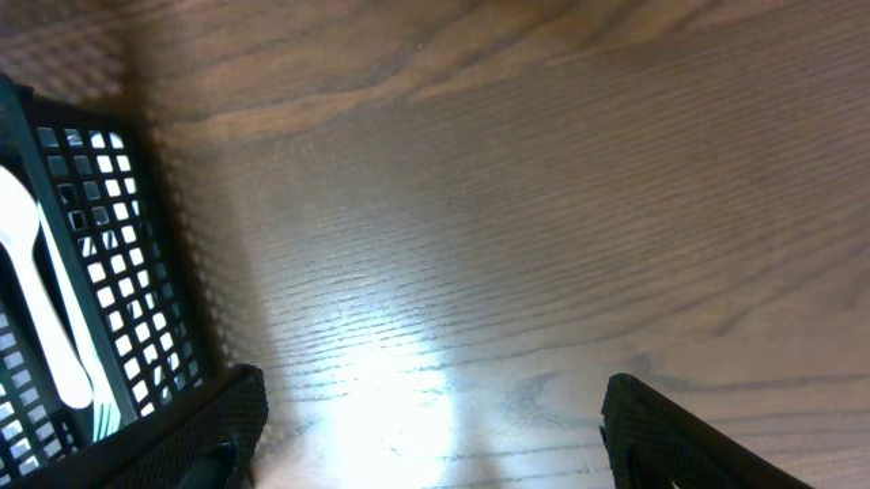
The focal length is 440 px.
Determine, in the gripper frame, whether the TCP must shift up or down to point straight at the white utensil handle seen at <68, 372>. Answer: To aim directly at the white utensil handle seen at <68, 372>, the end effector must shift, in its own frame, down.
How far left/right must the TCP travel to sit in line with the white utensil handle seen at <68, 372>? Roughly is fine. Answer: Best guess: 23 cm to the left.
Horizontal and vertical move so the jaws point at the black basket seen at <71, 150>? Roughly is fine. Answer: Shift it 16 cm to the left and 3 cm up.
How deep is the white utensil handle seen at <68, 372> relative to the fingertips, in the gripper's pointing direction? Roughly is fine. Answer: 14 cm or so.
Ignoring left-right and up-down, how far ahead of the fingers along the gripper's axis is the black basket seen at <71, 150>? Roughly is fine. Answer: Around 12 cm forward.
